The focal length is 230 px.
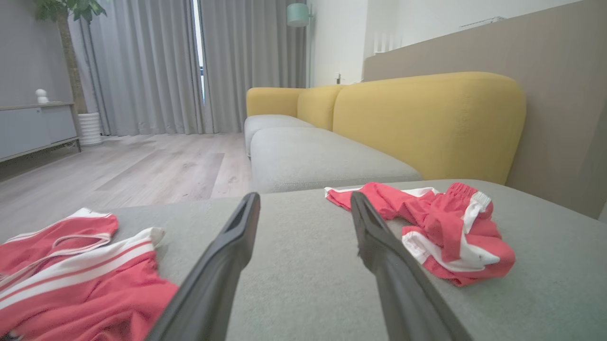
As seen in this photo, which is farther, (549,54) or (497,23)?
(497,23)

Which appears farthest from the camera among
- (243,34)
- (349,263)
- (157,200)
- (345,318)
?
(243,34)

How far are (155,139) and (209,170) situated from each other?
1763mm

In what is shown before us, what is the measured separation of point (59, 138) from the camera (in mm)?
2038

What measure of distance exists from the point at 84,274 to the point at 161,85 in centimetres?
383.6

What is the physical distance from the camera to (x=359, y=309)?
0.228 m

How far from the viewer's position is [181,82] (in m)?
3.288

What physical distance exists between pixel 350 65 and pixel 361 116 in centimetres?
104.2

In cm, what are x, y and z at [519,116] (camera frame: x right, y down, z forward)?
(74.1, -22.3, 76.2)

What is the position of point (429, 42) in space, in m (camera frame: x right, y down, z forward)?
(0.679, -0.752, 1.221)

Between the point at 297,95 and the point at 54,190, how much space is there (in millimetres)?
2354

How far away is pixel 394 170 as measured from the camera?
794mm

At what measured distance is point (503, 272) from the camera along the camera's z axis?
0.244m

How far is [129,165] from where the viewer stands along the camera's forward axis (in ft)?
6.367

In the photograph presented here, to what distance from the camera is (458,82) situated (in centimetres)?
75.8

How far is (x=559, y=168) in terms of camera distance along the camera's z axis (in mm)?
715

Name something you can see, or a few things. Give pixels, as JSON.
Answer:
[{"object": "curtained window", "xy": [197, 67]}]

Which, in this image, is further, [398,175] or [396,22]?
[396,22]
